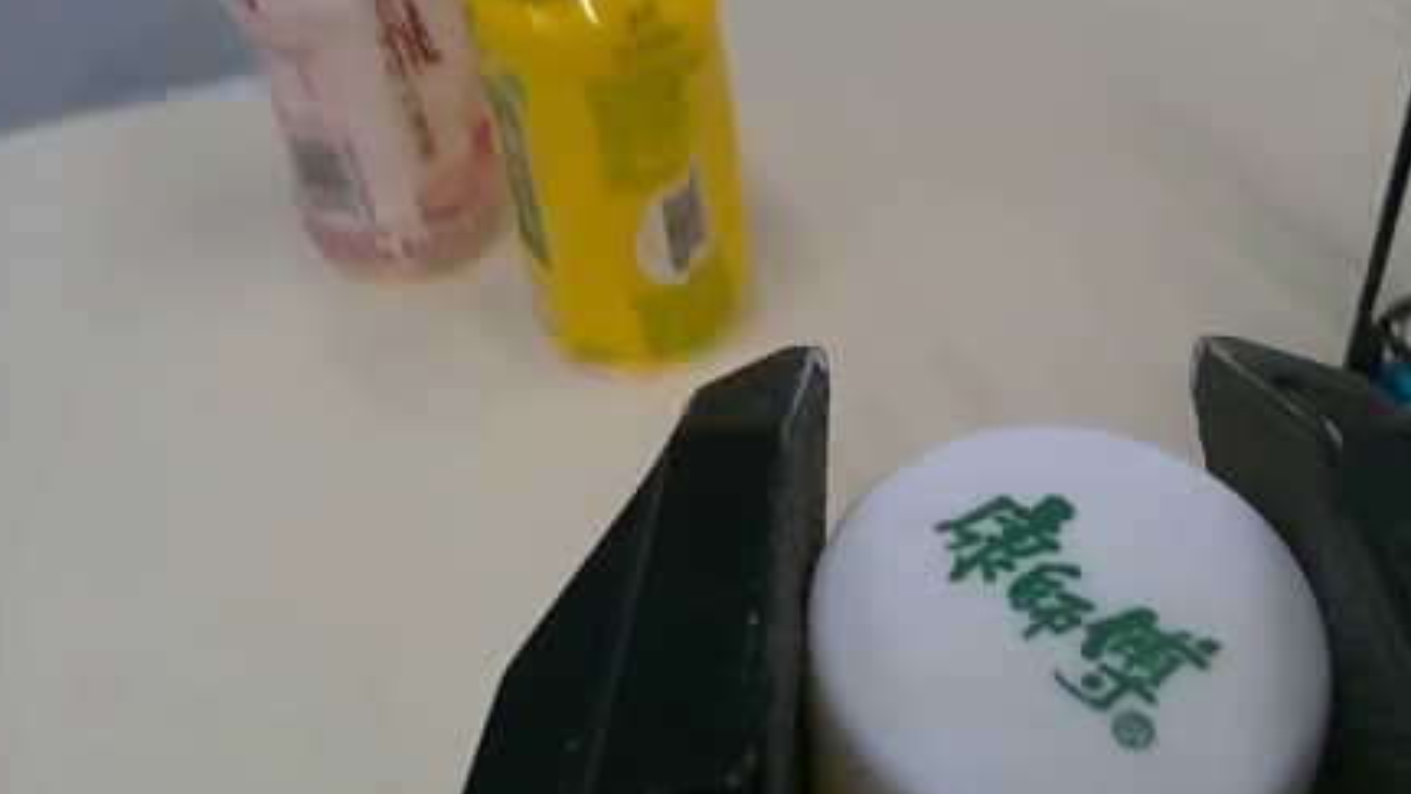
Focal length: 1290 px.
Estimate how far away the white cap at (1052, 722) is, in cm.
7.1
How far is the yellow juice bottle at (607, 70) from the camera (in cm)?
31.3
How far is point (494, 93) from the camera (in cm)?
31.3
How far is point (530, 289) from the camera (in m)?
0.396
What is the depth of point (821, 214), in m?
0.426
